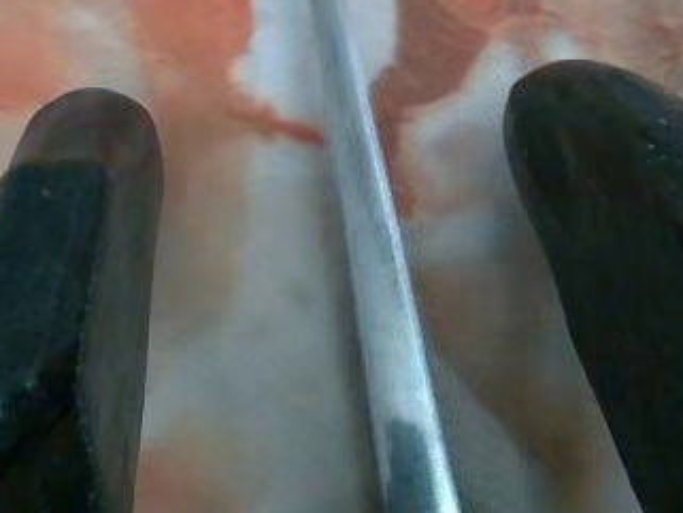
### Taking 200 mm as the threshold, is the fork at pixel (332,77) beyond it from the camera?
No.

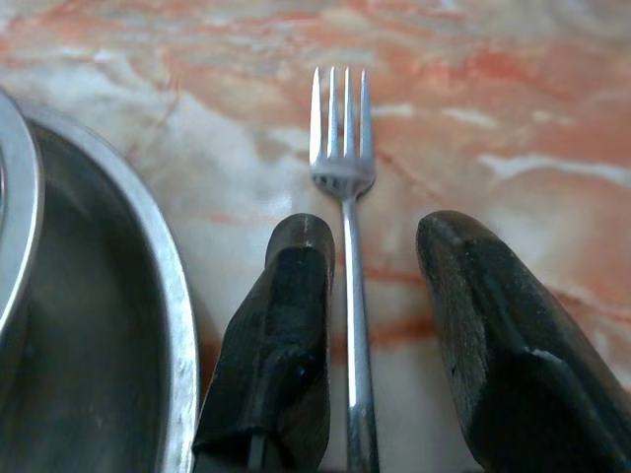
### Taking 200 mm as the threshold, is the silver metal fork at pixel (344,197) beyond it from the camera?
No.

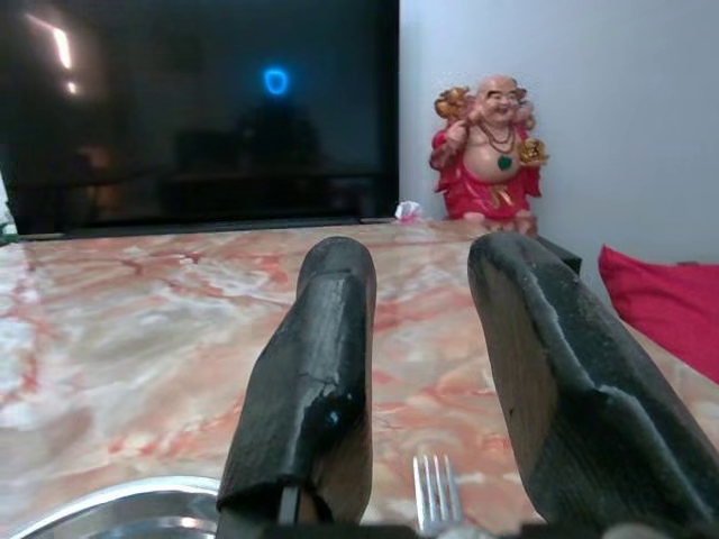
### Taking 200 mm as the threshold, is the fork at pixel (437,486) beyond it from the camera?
Yes.

